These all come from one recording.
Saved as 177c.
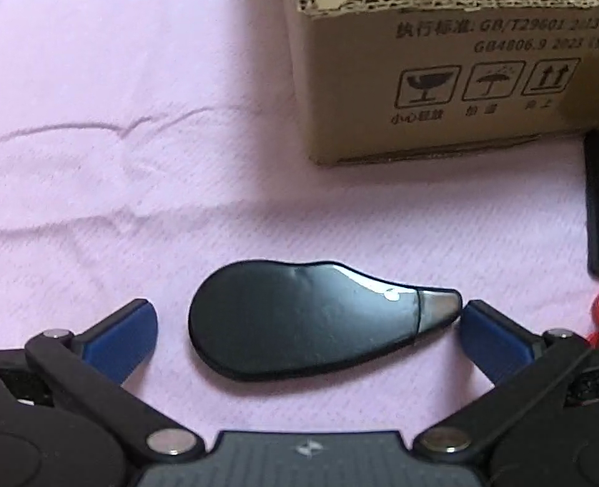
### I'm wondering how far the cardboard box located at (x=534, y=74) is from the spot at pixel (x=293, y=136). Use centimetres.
~9.3 centimeters

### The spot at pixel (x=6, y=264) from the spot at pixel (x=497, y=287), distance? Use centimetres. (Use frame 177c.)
~18.6 centimeters

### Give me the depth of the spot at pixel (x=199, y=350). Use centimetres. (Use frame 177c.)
~14.2 centimeters

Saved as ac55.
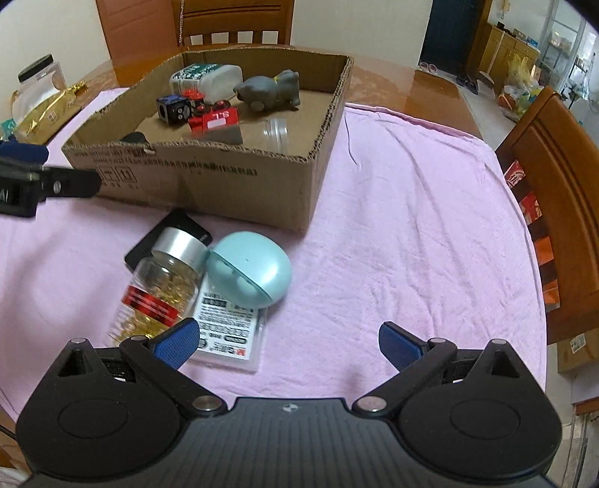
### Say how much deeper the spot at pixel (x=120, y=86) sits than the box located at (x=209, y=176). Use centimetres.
~22.0 centimeters

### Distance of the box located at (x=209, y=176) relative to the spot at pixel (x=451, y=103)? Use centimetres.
~45.0 centimeters

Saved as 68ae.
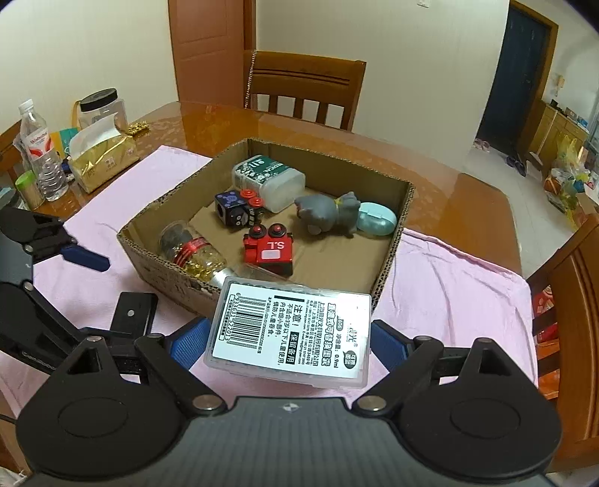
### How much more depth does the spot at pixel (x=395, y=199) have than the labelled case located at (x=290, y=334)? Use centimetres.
~22.0 centimeters

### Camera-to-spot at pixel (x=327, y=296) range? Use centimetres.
~13.5 centimeters

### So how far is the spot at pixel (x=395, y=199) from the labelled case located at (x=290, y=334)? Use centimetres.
~28.3 centimeters

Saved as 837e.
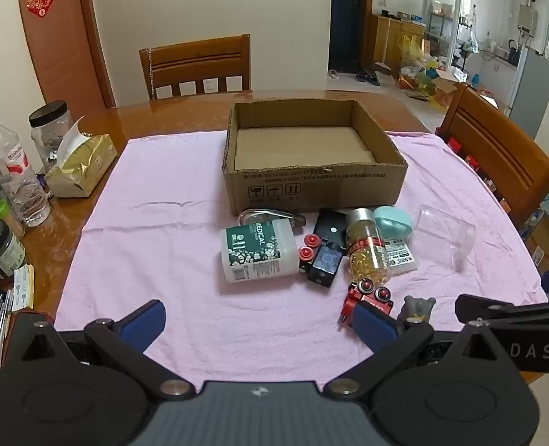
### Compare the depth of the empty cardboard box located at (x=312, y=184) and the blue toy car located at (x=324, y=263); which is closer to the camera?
the blue toy car

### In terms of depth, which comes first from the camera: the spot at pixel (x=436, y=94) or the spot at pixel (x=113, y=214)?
the spot at pixel (x=113, y=214)

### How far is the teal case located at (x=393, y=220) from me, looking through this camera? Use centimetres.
~35.1 centimeters

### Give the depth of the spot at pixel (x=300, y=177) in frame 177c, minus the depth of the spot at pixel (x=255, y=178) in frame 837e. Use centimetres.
-18.0 centimeters

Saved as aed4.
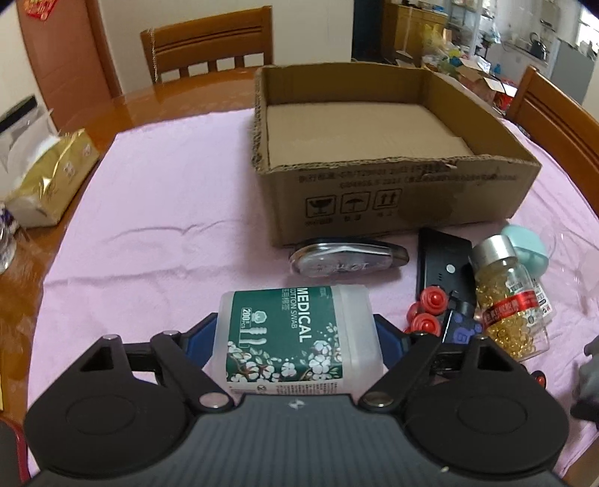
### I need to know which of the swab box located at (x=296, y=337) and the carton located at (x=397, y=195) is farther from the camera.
the carton

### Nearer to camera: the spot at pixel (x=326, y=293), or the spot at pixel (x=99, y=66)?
the spot at pixel (x=326, y=293)

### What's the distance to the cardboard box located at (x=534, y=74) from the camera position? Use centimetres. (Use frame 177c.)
~13.4 centimeters

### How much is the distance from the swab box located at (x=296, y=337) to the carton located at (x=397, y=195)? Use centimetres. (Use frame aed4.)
~12.3 centimeters

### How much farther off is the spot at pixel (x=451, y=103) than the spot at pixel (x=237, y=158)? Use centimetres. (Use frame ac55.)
~21.4 centimeters

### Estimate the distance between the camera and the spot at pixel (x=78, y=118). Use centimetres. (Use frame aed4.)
~44.5 centimeters

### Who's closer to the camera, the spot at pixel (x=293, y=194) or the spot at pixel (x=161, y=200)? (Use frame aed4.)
the spot at pixel (x=293, y=194)

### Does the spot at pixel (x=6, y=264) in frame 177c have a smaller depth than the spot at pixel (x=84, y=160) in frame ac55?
yes

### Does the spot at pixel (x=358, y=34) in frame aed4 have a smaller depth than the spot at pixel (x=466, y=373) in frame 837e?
no

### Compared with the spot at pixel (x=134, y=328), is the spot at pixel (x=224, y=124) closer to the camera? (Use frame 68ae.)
no

